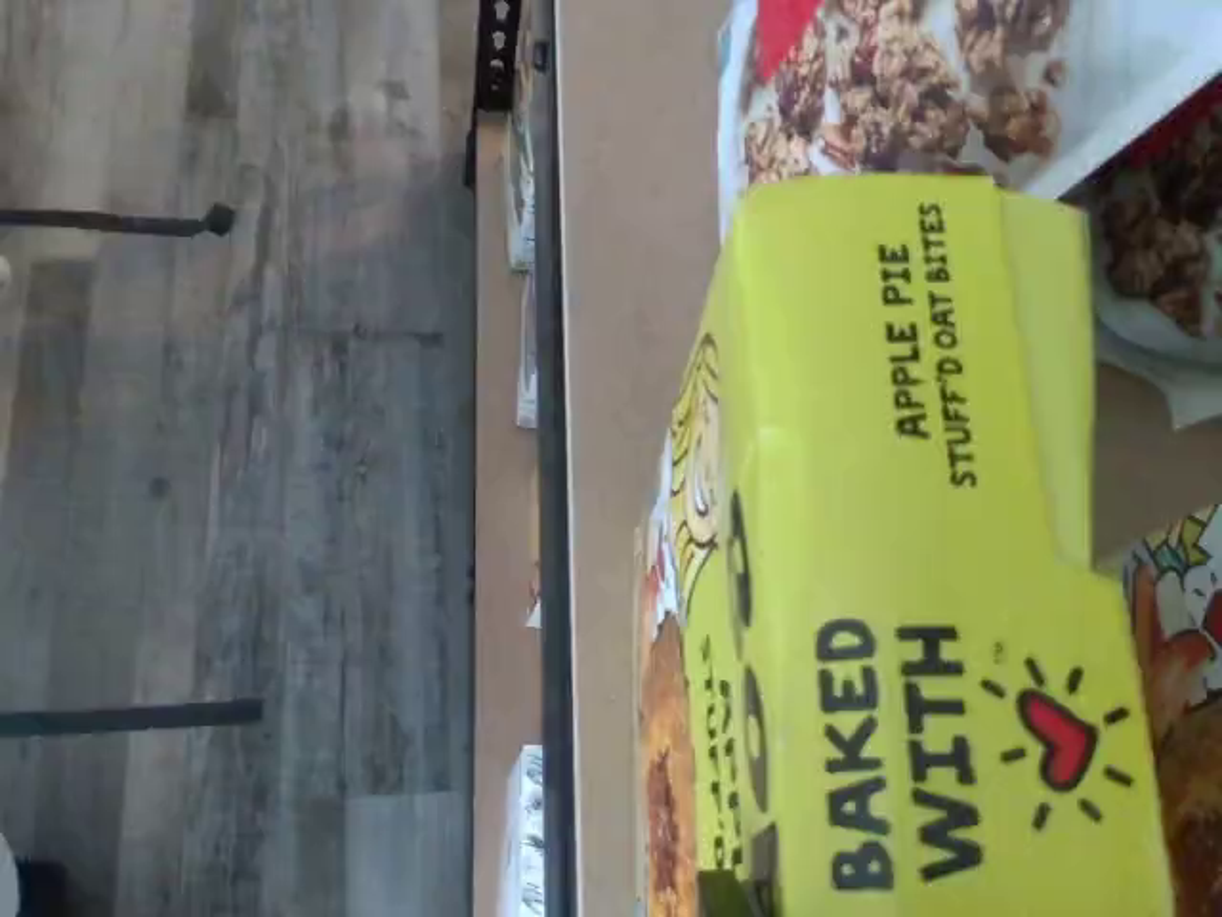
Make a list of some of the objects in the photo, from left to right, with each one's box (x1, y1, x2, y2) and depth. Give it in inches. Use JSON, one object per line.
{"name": "granola bag", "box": [718, 0, 1222, 233], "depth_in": 8.8}
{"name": "granola bag", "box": [1088, 80, 1222, 367], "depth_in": 11.9}

